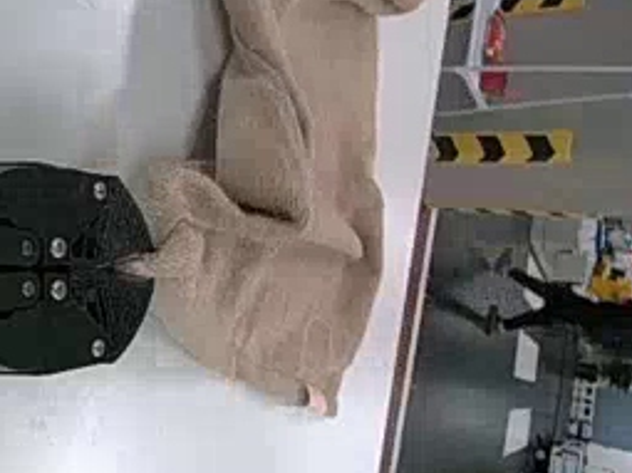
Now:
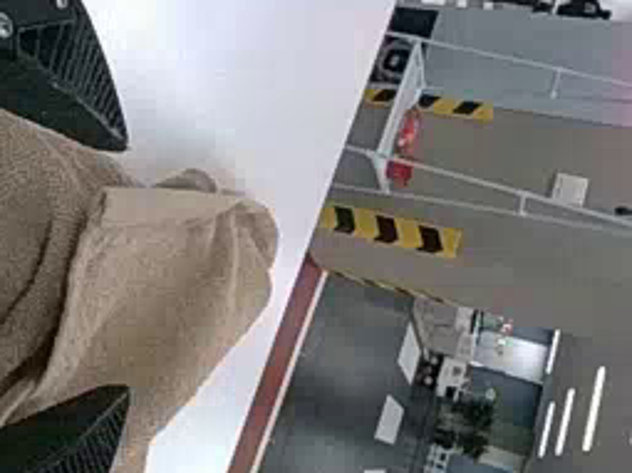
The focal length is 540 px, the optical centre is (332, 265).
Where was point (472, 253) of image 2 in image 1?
[588, 153]
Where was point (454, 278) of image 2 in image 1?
[573, 185]
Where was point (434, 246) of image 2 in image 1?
[546, 153]
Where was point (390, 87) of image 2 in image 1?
[467, 2]
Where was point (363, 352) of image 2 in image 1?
[486, 291]
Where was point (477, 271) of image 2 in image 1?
[597, 169]
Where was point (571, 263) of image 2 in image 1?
out of view
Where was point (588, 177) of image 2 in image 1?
out of view
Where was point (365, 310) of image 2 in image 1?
[481, 247]
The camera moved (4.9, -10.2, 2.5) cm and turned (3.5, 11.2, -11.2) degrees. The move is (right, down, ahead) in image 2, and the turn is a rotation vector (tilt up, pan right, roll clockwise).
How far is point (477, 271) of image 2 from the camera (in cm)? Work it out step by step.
Same point in image 1: (597, 169)
Lens distortion: small
Without the rotation = (597, 169) rotated by (-3.5, -11.2, 11.2) degrees = (485, 247)
Parallax in y = 247 − 271 = -24 px
Pixels from centre = 247 − 265 = -18 px
Depth = (focal length × move down − pixels from centre × move ahead) / parallax = (540 × (-10.2) − (-18) × 2.5) / (-24) = (-5508 − (-45)) / (-24) = -5463 / (-24) = 227.6 cm
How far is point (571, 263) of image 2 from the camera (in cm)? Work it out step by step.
Same point in image 1: out of view, so can't triangulate
Estimated depth ≈ 203.1 cm
